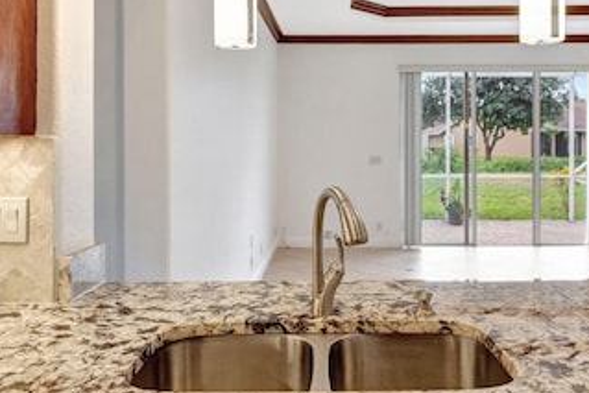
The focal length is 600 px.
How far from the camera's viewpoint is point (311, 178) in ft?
24.3

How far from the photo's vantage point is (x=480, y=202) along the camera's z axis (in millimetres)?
7326

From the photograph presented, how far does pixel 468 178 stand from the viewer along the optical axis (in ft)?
23.8

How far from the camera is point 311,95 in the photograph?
7325 millimetres

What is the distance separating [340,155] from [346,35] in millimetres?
1465

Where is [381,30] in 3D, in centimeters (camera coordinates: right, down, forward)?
(101, -193, 677)

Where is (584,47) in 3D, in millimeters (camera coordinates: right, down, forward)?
(3565, -1839, 7074)

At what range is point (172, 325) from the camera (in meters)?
1.40

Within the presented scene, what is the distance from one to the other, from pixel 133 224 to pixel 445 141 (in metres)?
5.46

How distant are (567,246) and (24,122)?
23.1 feet

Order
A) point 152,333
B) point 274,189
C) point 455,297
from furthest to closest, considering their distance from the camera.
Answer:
point 274,189 > point 455,297 > point 152,333

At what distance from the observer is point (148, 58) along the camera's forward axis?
249cm

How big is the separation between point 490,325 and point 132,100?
68.5 inches

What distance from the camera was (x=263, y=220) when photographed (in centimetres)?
595

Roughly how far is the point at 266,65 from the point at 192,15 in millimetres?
3218

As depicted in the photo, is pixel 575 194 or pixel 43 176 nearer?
pixel 43 176

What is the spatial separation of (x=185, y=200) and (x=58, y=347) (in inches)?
63.0

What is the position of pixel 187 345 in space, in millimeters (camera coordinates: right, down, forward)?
(-244, 340, 1422)

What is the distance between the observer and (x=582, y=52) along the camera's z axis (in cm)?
707

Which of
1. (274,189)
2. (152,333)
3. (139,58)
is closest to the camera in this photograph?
(152,333)

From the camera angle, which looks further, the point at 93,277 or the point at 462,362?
the point at 93,277

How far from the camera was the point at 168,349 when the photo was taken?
1393mm

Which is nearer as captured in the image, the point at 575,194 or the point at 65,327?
the point at 65,327
